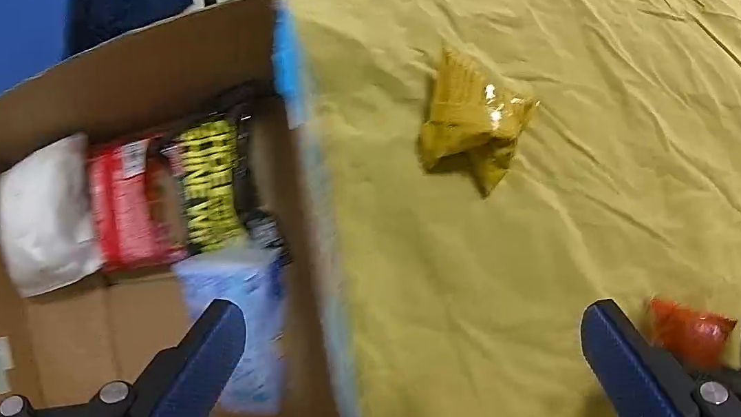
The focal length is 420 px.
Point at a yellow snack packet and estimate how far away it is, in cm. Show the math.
Location: (474, 126)
Endpoints: (426, 104), (517, 147)
Span in pixels = sqrt((517 - 426)**2 + (147 - 104)**2) = 101 px
Physical span ~ 6.4 cm
Depth = focal length * physical span / span in pixels = 420 * 6.4 / 101 = 26.6 cm
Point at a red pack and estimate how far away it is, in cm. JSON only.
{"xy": [126, 205], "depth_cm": 24.1}
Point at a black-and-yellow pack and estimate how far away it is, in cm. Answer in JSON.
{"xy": [209, 188], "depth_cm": 24.4}
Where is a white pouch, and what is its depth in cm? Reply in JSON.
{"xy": [47, 216], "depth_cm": 21.3}
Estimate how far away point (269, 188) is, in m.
0.27
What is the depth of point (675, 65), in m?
0.30
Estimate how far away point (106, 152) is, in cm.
25.0
